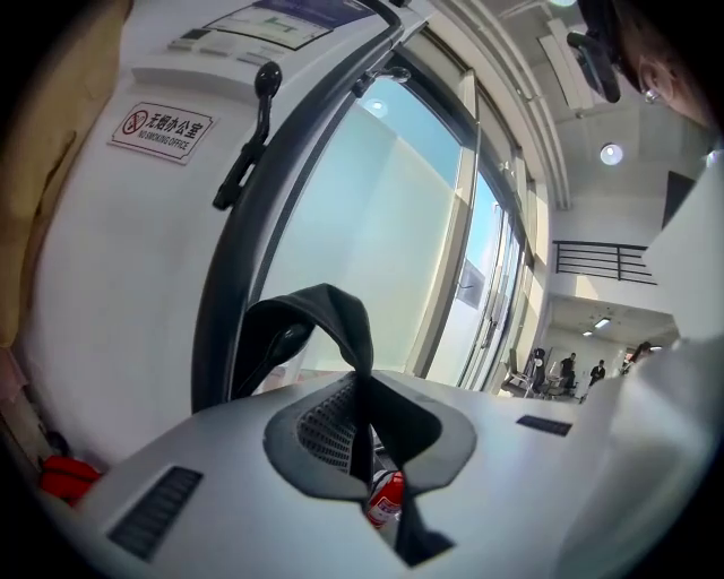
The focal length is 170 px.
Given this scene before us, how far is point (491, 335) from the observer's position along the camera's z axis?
1454mm

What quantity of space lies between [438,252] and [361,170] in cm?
65.0

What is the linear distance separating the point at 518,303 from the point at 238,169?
10.223 ft

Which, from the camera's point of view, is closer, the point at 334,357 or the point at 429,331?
the point at 334,357

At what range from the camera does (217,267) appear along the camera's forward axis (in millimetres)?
81

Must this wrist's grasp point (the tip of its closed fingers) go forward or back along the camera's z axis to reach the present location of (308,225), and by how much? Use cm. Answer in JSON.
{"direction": "forward", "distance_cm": 51.1}

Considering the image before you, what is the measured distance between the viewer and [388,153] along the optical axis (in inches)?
29.34

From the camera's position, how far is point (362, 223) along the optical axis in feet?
2.407

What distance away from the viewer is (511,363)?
195.3 cm

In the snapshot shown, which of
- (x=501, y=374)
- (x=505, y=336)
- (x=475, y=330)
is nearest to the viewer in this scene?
(x=475, y=330)

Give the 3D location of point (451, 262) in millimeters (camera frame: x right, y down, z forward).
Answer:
(535, -162, 945)

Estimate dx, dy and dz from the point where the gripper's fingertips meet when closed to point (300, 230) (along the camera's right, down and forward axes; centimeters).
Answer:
(-24.3, -28.1, 49.8)

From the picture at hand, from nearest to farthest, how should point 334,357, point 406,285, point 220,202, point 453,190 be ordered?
point 220,202 → point 334,357 → point 406,285 → point 453,190

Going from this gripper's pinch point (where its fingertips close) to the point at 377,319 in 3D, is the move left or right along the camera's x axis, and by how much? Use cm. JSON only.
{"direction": "right", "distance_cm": 6.7}

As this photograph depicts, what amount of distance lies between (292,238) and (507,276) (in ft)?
6.688

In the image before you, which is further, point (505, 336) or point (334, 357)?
point (505, 336)

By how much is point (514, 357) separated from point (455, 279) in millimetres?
2325

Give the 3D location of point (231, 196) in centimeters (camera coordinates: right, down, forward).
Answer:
(-8.1, -5.8, 8.3)

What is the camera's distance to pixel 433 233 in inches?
37.70

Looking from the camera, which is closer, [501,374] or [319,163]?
[319,163]

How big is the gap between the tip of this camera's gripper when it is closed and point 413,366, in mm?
978

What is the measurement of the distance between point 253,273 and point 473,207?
4.240 ft

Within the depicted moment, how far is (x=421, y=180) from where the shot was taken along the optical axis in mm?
868

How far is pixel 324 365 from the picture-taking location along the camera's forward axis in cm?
72.8

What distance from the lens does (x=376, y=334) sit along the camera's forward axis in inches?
33.35

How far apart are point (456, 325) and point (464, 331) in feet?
0.552

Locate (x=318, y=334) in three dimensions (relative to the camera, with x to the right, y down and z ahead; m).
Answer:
(-0.185, 0.187, 0.699)
